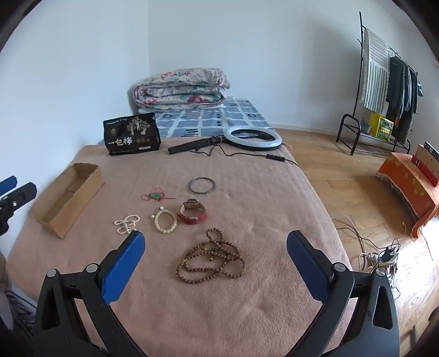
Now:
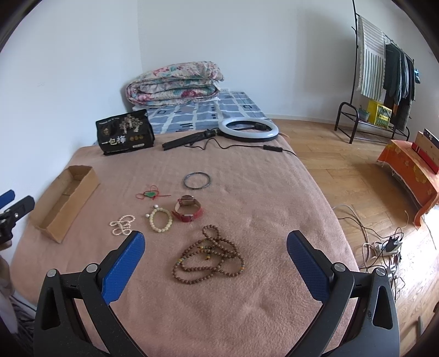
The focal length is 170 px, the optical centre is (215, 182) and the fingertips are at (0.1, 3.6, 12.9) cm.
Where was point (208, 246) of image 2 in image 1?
[212, 248]
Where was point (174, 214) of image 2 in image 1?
[179, 217]
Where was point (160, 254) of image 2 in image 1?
[164, 254]
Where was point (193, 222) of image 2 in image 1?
[197, 225]
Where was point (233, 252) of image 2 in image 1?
[236, 255]
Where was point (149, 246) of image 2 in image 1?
[154, 246]
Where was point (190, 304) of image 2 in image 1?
[192, 303]
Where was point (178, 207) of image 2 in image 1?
[183, 210]
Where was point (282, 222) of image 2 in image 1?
[282, 228]
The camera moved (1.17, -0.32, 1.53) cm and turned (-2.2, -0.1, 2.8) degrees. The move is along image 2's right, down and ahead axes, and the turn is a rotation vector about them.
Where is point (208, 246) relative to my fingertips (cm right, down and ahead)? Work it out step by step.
In image 1: (212, 248)
Lens distortion: small
With the camera's turn undone = (212, 248) rotated by (2.2, 0.1, -2.8) degrees = (215, 241)
Disparity in x = 215 - 208 = 7 px, too small to triangulate
Depth ≈ 29.1 cm
Right of the camera ≈ -1.3 cm
Down from the camera ≈ 11.5 cm
Offset = (right, down, depth) - fingertips = (-1.3, 11.5, 29.1) - (0.1, 3.6, 12.9) = (-1.4, 7.9, 16.2) cm
Between the fingers? no
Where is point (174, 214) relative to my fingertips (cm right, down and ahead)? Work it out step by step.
In image 1: (179, 217)
Lens distortion: small
With the camera's turn undone = (179, 217) rotated by (2.2, 0.1, -2.8) degrees = (181, 212)
Disparity in x = 181 - 174 = 7 px, too small to triangulate
Depth ≈ 34.9 cm
Right of the camera ≈ -8.8 cm
Down from the camera ≈ 6.8 cm
Offset = (right, down, depth) - fingertips = (-8.8, 6.8, 34.9) - (0.1, 3.6, 12.9) = (-8.9, 3.2, 22.0) cm
Between the fingers? no
